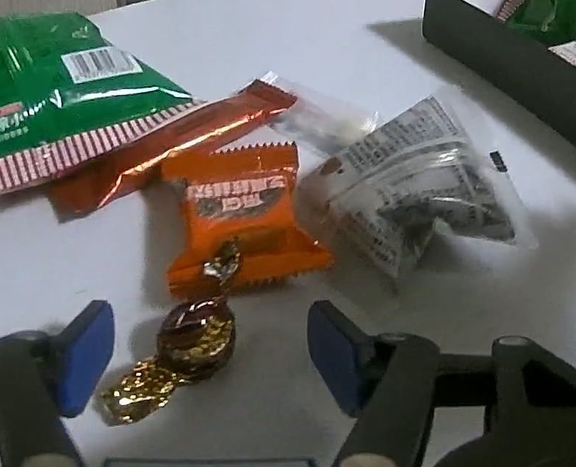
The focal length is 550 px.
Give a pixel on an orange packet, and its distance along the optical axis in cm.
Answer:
(242,213), 18.8 cm

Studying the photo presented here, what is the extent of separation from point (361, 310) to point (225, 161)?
0.263 feet

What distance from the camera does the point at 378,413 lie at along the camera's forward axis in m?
0.08

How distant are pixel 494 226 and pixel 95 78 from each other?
161 millimetres

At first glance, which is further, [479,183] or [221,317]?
[479,183]

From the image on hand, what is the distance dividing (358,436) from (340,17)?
0.35m

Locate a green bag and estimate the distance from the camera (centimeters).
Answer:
[34,96], 18.4 centimeters

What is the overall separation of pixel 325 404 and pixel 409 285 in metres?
0.06

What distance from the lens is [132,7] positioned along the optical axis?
1.237 ft

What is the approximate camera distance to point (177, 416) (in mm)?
152

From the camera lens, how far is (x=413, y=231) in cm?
18.9

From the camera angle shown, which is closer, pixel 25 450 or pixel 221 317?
pixel 25 450

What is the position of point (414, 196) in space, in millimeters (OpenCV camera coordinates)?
(43, -12, 181)

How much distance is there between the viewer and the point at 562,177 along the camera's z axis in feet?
0.82

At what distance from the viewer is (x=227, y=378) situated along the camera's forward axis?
0.16 metres

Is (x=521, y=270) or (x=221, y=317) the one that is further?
(x=521, y=270)

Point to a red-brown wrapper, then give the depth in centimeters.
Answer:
(158, 155), 22.3 centimeters

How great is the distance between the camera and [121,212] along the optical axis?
8.41 inches

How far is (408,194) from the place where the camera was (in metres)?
0.18

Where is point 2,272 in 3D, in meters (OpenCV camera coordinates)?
(-0.107, 0.017, 0.185)

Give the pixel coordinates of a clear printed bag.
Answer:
(414, 177)
